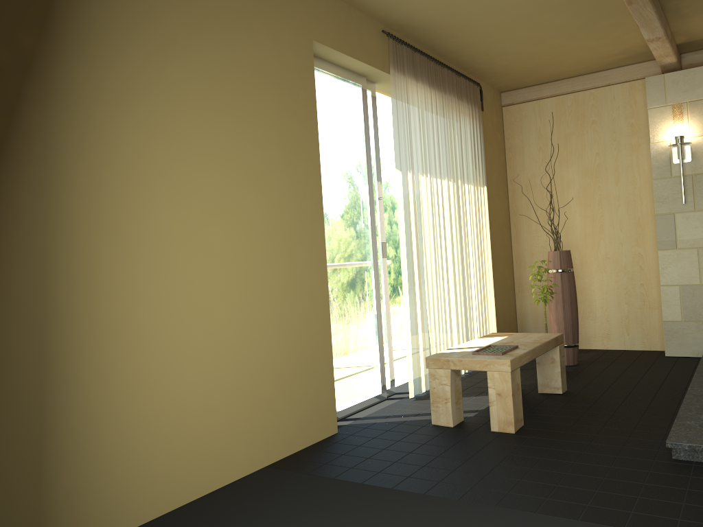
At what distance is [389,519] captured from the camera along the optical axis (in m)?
2.32

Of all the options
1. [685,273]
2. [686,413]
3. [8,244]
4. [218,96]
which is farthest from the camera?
[685,273]

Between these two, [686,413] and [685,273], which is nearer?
[686,413]

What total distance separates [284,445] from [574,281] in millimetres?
3129

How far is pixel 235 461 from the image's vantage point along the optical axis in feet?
9.40

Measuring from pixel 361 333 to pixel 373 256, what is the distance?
562 millimetres

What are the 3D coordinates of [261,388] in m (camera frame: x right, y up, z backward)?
(-0.45, -0.67, -3.04)

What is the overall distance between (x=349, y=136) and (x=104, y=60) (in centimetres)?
201

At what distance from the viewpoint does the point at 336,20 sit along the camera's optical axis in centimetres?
382

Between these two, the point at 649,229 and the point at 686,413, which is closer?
the point at 686,413

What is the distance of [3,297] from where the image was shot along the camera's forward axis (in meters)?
2.03

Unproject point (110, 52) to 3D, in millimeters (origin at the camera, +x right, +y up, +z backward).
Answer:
(-962, 807, -2433)

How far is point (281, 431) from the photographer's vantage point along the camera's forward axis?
3.15m

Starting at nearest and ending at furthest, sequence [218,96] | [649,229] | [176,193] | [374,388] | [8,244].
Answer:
[8,244] → [176,193] → [218,96] → [374,388] → [649,229]

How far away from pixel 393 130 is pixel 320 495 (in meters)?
2.57

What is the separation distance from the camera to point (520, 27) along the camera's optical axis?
4.55 meters

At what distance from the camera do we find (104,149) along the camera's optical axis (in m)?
2.38

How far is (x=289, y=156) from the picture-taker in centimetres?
334

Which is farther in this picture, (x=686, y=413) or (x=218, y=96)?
(x=686, y=413)

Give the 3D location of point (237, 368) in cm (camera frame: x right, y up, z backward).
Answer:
(-54, -55, -291)

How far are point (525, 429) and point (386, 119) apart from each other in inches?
198

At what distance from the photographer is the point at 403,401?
166 inches

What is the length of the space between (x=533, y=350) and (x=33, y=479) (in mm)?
2697
